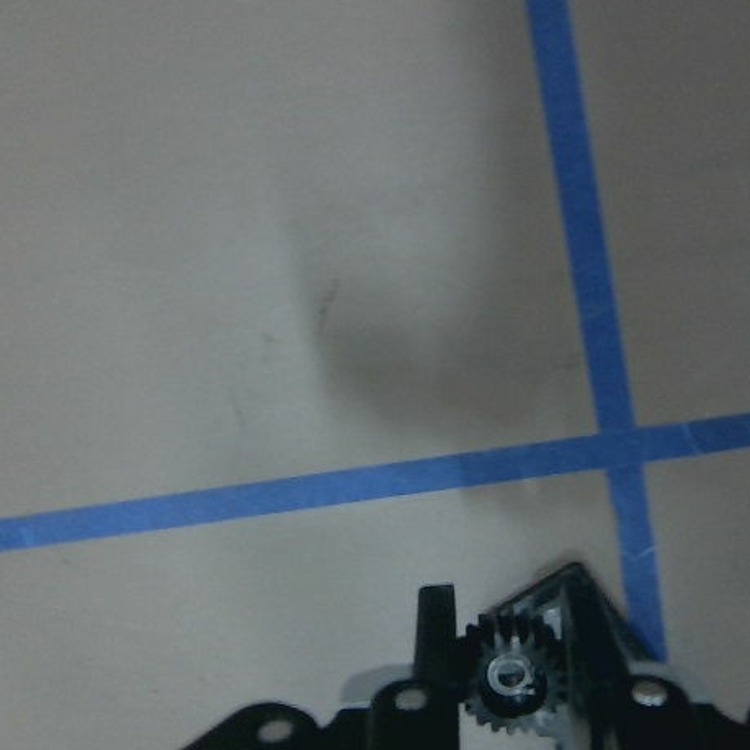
Measure the gap from the fingertips to the small dark toothed gear. No need to be exact. Answer in a sentence.
The straight-line distance between the gripper tips and the small dark toothed gear is 1 centimetre.
